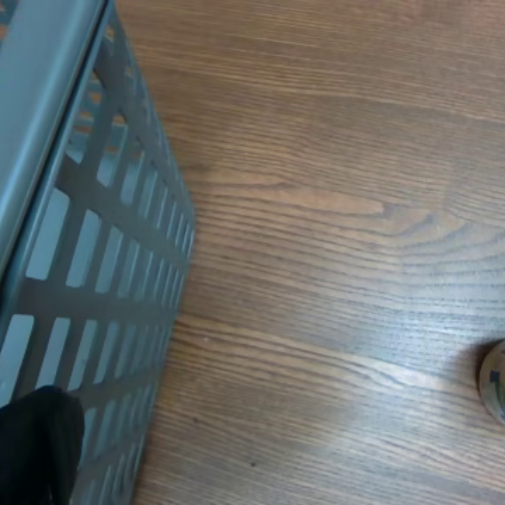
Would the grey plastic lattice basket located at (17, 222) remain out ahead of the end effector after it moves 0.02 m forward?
No
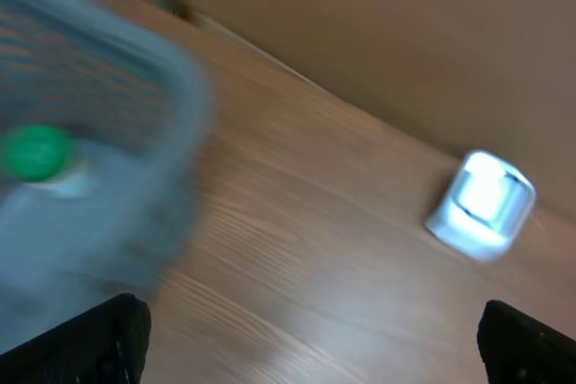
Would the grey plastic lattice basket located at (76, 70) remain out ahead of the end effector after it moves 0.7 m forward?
No
